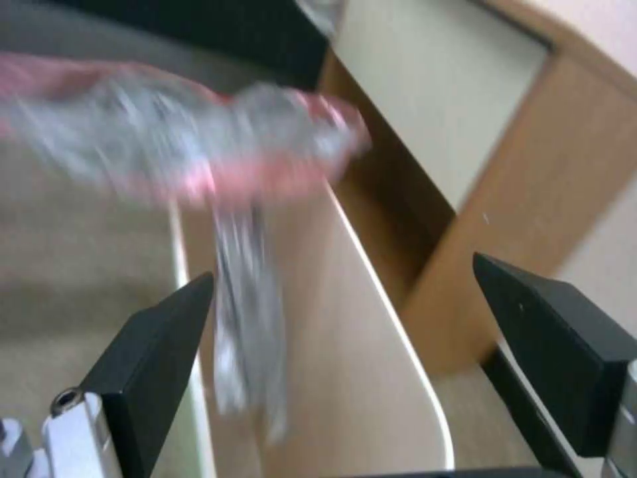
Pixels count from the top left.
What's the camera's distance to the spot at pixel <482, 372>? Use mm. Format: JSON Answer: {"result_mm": 679}
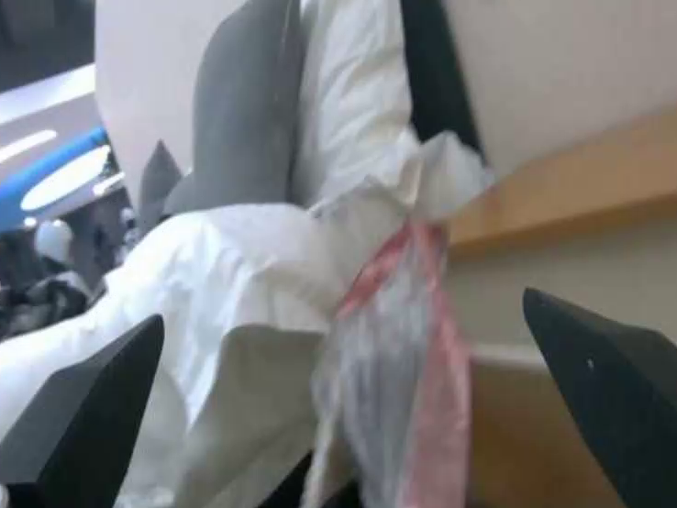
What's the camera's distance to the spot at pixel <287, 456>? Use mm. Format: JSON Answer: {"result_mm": 548}
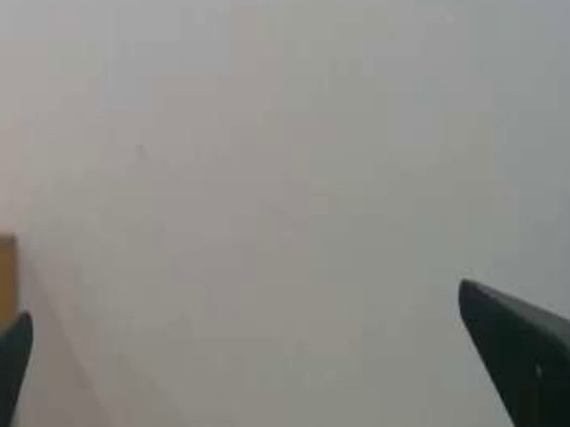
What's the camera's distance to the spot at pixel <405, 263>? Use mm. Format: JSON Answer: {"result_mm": 750}
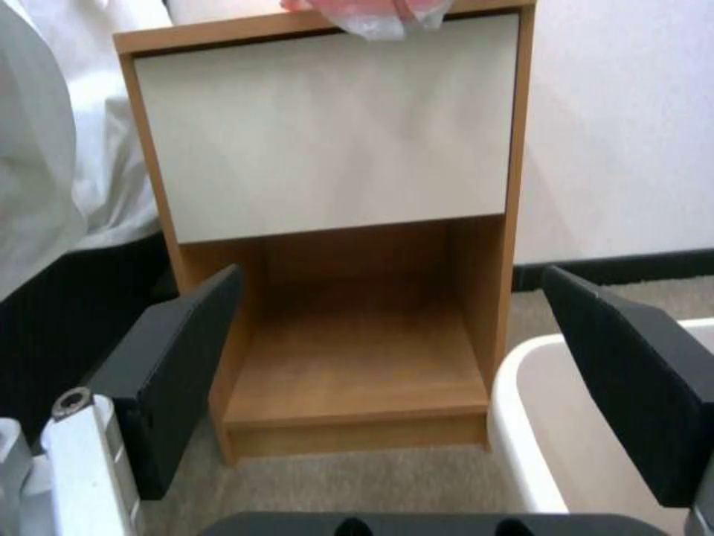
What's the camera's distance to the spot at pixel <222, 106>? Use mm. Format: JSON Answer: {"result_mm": 356}
